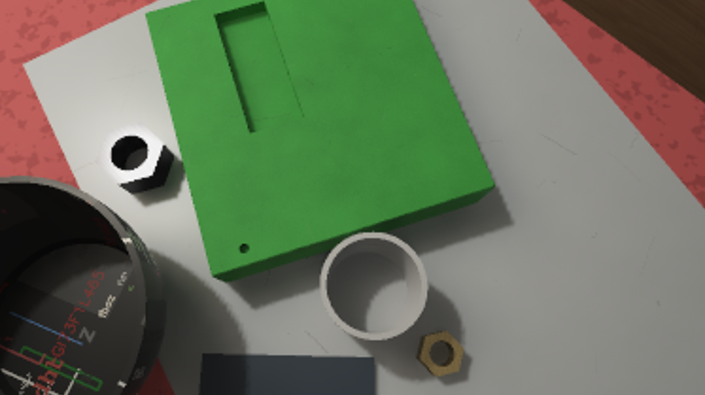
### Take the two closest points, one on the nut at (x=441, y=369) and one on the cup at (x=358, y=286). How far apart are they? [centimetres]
1.2 centimetres

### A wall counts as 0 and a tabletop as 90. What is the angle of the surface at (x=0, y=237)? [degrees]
18 deg

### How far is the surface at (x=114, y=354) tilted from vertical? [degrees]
90 deg

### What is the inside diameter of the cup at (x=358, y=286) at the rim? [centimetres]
4.2 centimetres

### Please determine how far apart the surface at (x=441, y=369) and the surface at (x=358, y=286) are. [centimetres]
5.6 centimetres

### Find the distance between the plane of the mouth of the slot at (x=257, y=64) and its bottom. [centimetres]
0.7 centimetres

